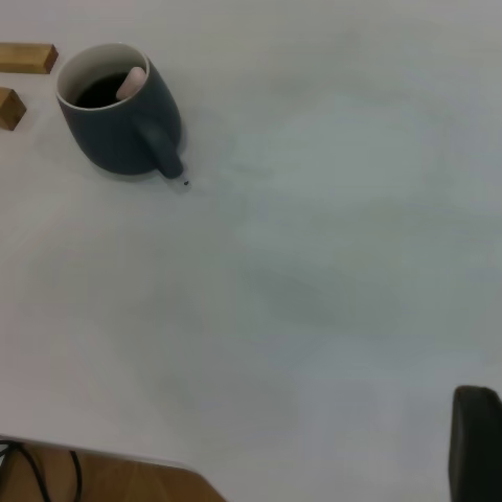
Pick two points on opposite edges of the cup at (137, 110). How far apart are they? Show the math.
Real size ≈ 9.3 cm
Edges: (75, 138), (171, 95)
Size in pixels = √((171 − 75)² + (138 − 95)²) = 105 px
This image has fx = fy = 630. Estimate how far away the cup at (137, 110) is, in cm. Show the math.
Depth = focal length × real size ÷ size in pixels = 630 × 9.3 ÷ 105 = 55.8 cm
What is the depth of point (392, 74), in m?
0.654
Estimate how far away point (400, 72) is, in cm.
65.5
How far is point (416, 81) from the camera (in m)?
0.649
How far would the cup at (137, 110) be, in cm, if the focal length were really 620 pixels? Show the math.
Depth = focal length × real size ÷ size in pixels = 620 × 9.3 ÷ 105 = 54.9 cm
